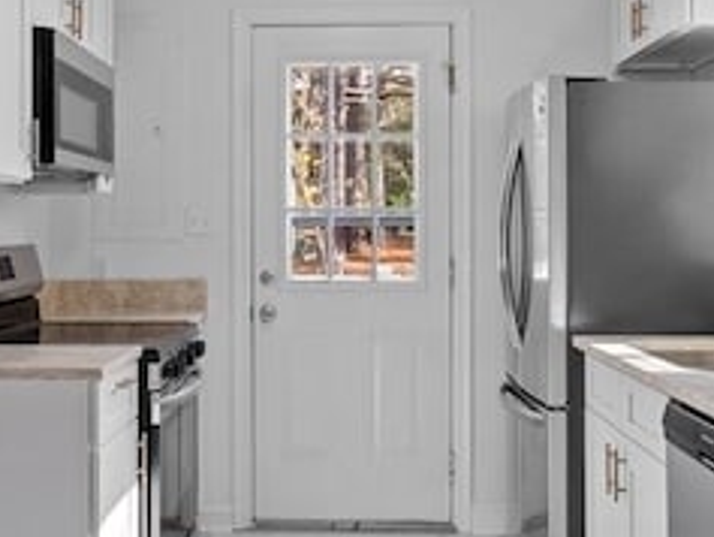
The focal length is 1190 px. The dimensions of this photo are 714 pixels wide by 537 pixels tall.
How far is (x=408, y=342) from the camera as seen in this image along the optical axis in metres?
4.80

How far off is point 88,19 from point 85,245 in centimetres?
102

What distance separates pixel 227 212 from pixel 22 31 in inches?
63.8

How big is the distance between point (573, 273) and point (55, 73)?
64.7 inches

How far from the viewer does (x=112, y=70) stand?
14.1 feet

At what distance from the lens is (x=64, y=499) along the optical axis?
280cm

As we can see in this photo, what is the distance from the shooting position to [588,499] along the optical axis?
3.64m

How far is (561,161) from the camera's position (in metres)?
3.63

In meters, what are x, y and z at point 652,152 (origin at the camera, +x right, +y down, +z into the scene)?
(0.90, -0.36, 3.65)

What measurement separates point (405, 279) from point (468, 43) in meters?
0.97

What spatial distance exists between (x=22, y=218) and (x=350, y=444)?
1.57m

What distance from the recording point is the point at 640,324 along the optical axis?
3668mm

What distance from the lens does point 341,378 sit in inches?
189

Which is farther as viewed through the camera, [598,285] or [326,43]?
[326,43]

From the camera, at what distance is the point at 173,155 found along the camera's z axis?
4.74m

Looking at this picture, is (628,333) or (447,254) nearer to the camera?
(628,333)

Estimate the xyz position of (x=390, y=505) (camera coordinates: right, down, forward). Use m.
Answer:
(0.13, 0.94, 4.81)

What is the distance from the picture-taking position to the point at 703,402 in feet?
7.78

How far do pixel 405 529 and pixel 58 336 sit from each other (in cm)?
177

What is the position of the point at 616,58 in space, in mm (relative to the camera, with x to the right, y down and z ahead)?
(975, -794, 4510)

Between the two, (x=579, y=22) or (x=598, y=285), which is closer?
(x=598, y=285)
